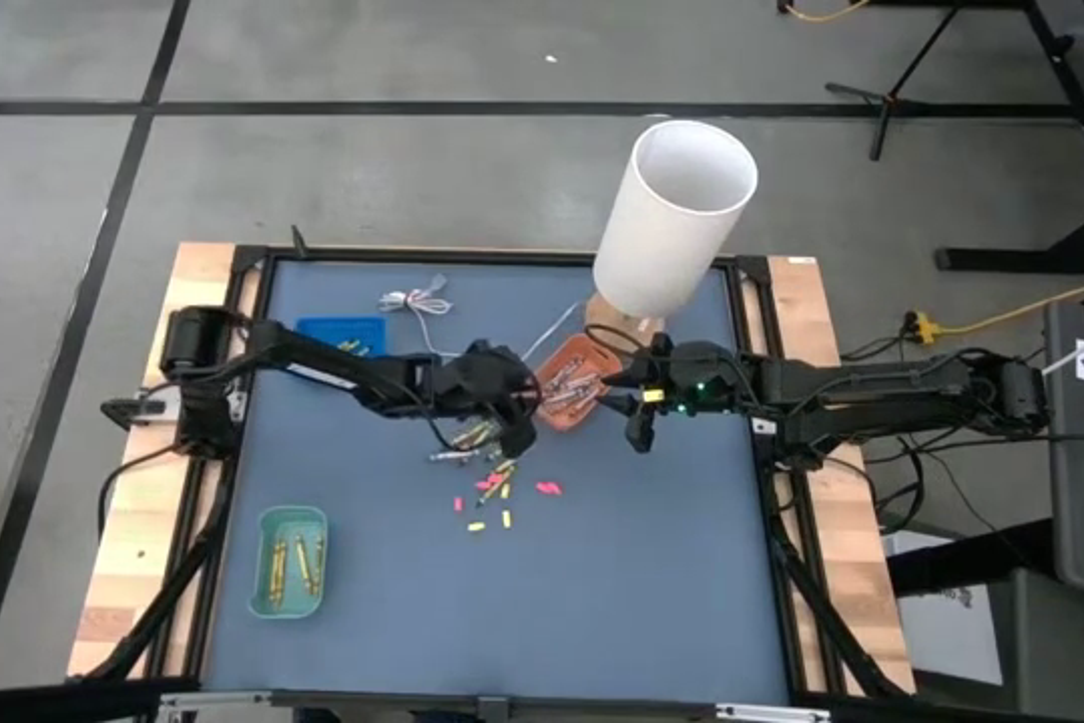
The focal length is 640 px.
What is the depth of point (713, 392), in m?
0.814
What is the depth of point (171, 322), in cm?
71.0
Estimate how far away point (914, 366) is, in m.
0.735
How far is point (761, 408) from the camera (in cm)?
80.3
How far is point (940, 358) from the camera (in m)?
0.723
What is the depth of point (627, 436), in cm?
87.5
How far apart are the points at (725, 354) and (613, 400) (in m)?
0.204
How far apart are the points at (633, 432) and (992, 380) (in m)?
0.414
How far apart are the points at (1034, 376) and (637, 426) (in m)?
0.446
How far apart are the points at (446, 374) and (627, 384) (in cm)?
31.9
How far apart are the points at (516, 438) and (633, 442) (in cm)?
16.1
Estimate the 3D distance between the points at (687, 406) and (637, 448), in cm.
9.0
